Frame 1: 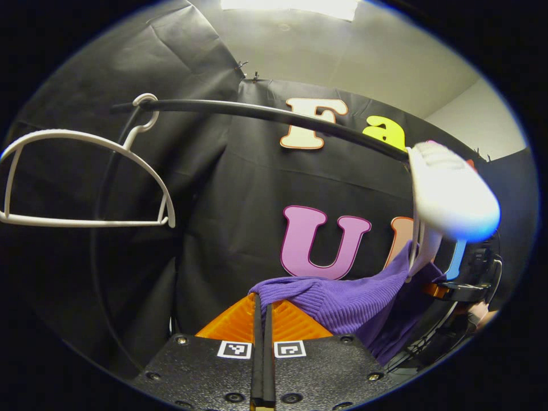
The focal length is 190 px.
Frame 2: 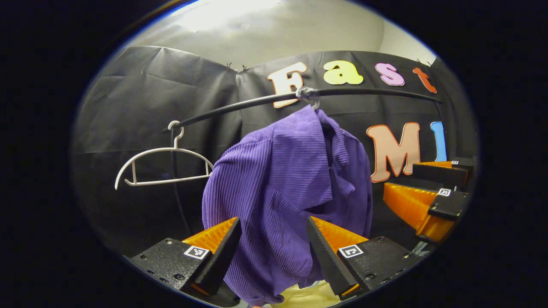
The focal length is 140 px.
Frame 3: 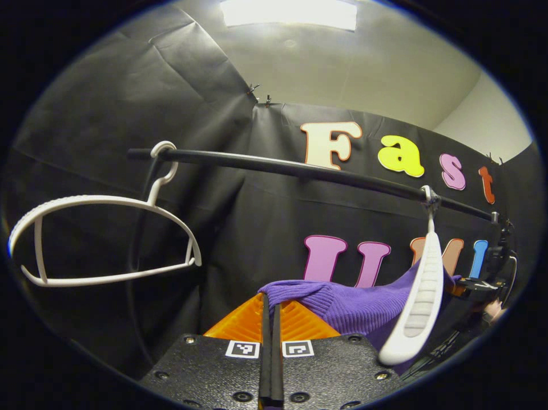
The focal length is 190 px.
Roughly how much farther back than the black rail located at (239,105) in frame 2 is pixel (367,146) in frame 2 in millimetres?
256
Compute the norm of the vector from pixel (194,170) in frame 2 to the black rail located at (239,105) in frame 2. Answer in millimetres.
398
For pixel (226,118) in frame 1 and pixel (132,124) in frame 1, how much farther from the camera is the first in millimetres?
475
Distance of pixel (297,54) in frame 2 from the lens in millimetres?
707
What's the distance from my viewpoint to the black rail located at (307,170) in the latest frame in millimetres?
183
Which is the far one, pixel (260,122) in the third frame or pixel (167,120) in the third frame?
pixel (260,122) in the third frame
